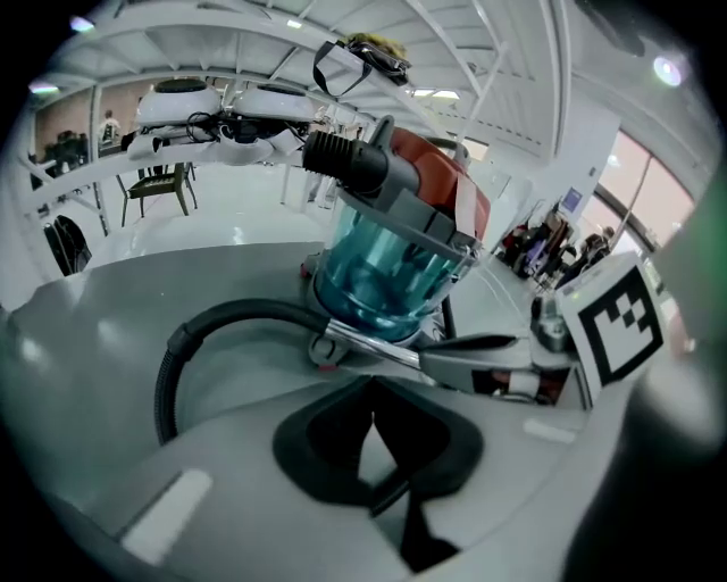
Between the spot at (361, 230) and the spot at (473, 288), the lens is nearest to the spot at (361, 230).
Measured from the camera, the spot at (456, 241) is 21.6 cm away.
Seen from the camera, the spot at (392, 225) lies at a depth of 20.7 cm.
